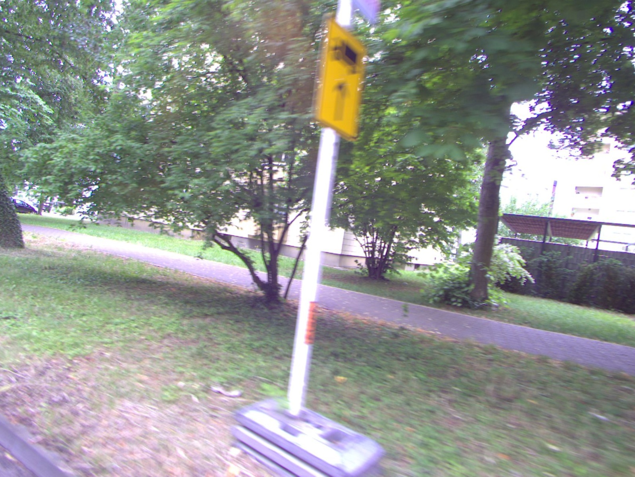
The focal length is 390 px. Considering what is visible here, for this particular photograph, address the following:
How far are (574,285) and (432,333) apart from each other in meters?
10.2

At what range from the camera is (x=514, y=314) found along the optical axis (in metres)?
9.65

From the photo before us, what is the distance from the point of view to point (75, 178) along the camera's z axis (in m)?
5.39

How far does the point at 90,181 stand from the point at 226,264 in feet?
22.0

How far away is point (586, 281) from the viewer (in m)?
13.8

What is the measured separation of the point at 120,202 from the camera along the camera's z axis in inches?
232

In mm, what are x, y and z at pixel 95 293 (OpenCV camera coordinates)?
(-3619, 866, 6265)

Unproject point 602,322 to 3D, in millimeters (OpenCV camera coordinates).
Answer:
(7286, 2077, 10178)

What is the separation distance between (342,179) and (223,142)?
139 inches

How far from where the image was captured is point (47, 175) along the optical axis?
5860 millimetres

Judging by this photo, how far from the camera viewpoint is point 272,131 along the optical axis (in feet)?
10.5

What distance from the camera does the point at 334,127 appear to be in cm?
231

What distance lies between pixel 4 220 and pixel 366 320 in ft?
28.7

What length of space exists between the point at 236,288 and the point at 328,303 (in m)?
2.07

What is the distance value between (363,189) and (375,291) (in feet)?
18.5

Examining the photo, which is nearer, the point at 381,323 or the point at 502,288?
the point at 381,323

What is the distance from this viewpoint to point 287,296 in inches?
291

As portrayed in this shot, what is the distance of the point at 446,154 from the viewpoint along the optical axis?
2947 mm

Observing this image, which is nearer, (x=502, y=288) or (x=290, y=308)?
(x=290, y=308)

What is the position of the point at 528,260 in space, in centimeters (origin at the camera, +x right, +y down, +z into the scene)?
(799, 81, 1510)

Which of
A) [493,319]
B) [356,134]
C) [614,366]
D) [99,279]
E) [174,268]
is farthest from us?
[174,268]

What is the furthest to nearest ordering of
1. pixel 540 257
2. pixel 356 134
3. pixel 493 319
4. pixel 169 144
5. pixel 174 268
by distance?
1. pixel 540 257
2. pixel 174 268
3. pixel 493 319
4. pixel 169 144
5. pixel 356 134

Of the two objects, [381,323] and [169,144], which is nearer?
[169,144]
